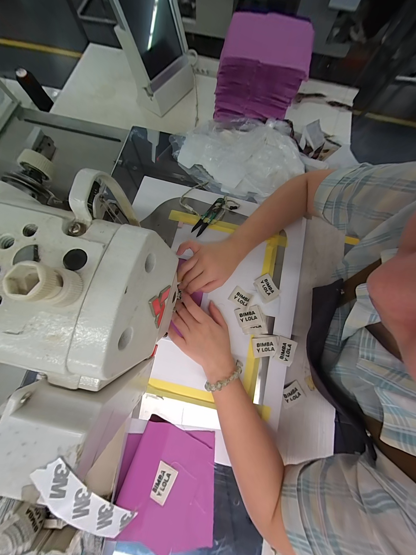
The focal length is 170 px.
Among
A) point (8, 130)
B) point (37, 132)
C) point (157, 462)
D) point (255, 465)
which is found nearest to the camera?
point (255, 465)

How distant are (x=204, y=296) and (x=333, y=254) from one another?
32.2cm

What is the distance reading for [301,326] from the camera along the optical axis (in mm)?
367

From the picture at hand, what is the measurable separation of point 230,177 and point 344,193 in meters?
0.22

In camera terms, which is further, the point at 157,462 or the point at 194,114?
the point at 194,114

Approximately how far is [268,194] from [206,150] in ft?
0.56

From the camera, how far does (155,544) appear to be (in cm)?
26.6

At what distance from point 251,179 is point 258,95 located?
0.18m

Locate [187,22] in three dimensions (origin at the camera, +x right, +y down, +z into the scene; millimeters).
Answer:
(-189, -2358, 1619)

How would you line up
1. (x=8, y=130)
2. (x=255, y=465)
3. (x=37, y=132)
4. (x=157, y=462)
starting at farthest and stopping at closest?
(x=8, y=130) > (x=37, y=132) > (x=157, y=462) > (x=255, y=465)

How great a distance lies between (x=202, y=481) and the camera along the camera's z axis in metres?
0.29

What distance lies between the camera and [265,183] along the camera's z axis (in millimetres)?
409

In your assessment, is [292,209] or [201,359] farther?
[292,209]

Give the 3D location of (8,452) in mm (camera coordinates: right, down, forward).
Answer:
(-98, 86, 86)

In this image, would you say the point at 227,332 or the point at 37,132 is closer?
the point at 227,332

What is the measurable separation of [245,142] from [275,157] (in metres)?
0.08

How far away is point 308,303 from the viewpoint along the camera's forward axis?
378mm

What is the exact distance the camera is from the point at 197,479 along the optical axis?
0.29 metres

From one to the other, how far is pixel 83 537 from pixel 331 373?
426 mm

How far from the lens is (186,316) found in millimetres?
305

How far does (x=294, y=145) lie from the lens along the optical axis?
0.41 meters

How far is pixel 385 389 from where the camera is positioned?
0.17 metres

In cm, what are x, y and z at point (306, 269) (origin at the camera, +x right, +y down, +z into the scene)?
(22.1, -1.8, 39.3)
